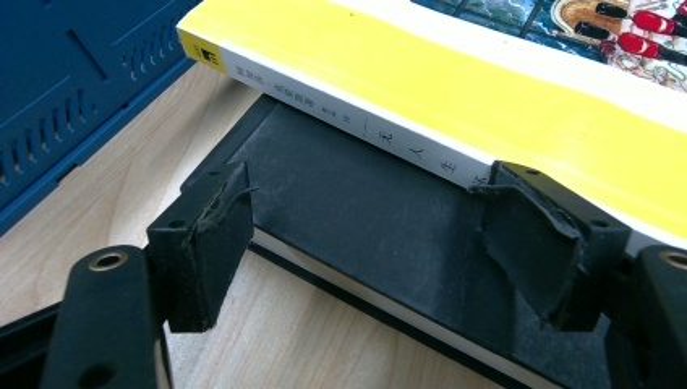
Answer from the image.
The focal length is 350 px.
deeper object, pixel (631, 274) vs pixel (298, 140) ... Pixel (298, 140)
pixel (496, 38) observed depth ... 12cm
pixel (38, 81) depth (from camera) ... 14cm
